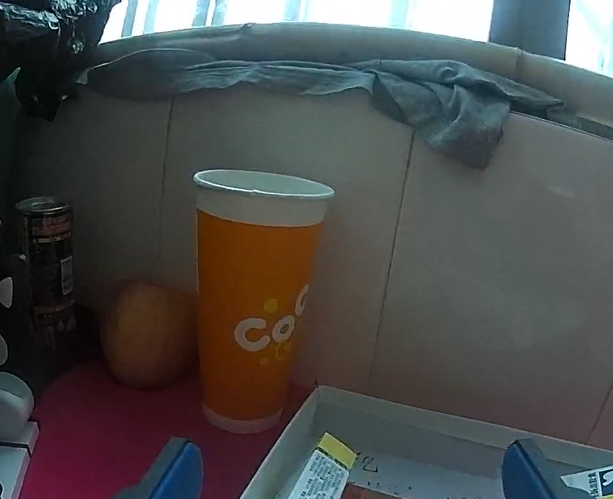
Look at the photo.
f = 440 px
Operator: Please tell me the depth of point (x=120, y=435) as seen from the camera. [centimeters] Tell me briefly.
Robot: From the lens, point (x=120, y=435) is about 26.4 cm away.
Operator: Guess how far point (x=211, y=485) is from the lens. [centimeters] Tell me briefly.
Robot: The scene depth at point (x=211, y=485) is 23.6 cm.
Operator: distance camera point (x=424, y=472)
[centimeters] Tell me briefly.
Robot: In camera coordinates, point (x=424, y=472) has a depth of 26.2 cm.
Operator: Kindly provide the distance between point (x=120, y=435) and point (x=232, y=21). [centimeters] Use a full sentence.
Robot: The direct distance between point (x=120, y=435) and point (x=232, y=21) works out to 51.6 cm.
